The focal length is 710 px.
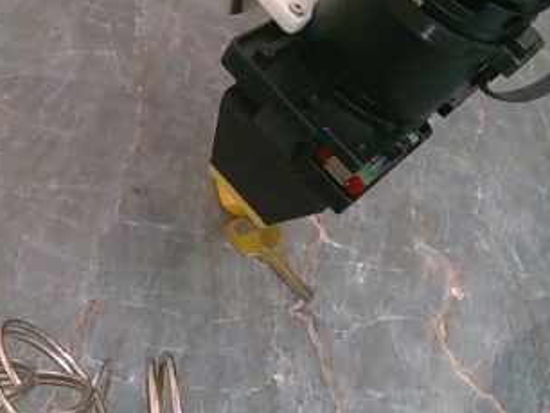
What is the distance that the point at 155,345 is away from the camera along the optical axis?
0.280 m

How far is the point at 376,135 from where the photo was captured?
0.246 meters

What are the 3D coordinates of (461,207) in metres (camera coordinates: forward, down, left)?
(0.388, 0.001, -0.095)

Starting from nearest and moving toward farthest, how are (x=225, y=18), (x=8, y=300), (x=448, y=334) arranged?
(x=8, y=300) → (x=448, y=334) → (x=225, y=18)

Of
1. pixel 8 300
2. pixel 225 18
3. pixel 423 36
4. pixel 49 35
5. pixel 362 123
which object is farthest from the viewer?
pixel 225 18

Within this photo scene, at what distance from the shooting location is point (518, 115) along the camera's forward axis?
0.460 meters

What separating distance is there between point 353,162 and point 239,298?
9.8 centimetres

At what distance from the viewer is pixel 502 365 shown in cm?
32.7

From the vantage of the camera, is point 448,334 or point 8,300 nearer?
point 8,300

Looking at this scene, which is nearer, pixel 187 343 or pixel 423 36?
pixel 423 36

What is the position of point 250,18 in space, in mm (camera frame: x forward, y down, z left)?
(452, -119, 16)

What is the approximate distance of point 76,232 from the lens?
0.997 feet

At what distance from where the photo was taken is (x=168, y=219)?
0.325 metres

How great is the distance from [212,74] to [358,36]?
7.36 inches

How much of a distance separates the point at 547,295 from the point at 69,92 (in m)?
0.258

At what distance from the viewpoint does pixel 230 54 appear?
0.783ft

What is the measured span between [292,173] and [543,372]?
6.06 inches

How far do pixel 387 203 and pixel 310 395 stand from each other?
124mm

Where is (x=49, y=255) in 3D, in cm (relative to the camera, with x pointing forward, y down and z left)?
(29.2, 2.1, 9.6)

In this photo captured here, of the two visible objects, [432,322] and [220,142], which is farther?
[432,322]

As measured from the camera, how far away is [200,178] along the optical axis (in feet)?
1.142

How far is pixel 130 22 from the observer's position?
41.6 centimetres
